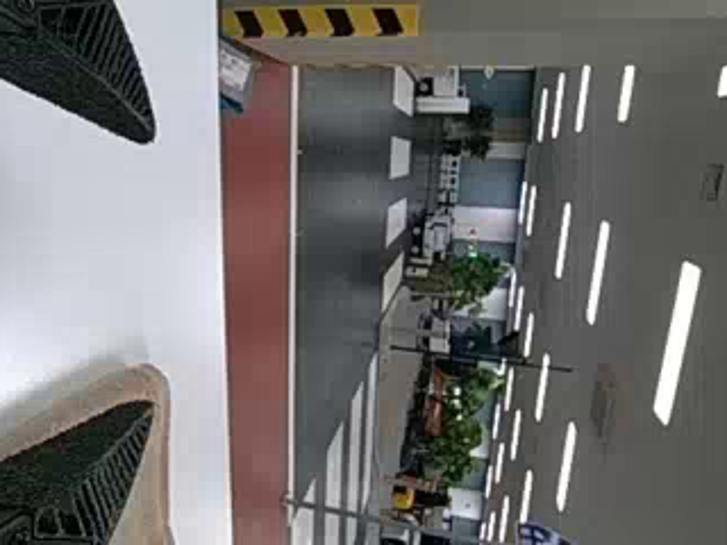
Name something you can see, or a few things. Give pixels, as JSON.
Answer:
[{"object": "towel", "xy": [155, 455]}]

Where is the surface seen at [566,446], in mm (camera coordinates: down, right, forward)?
(2306, 2688, 6561)

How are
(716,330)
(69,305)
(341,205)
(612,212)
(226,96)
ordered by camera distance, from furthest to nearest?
(612,212) → (341,205) → (716,330) → (226,96) → (69,305)

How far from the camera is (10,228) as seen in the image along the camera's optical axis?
0.853 feet

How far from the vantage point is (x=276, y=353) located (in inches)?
126.61

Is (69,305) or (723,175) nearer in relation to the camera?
(69,305)

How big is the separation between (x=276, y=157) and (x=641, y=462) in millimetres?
3940

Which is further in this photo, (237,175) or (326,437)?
(326,437)

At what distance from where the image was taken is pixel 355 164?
15.360 ft

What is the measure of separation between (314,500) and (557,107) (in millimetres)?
8623

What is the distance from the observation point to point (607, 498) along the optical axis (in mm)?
4975

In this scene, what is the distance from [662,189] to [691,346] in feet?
5.03

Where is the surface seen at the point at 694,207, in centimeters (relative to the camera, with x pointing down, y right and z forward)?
(-48.6, 247.6, 371.7)

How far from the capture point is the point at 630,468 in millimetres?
4485

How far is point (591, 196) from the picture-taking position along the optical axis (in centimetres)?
683.1

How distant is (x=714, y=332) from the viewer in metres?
3.25

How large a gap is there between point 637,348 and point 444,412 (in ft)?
25.47

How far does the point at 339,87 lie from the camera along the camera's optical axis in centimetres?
393.3
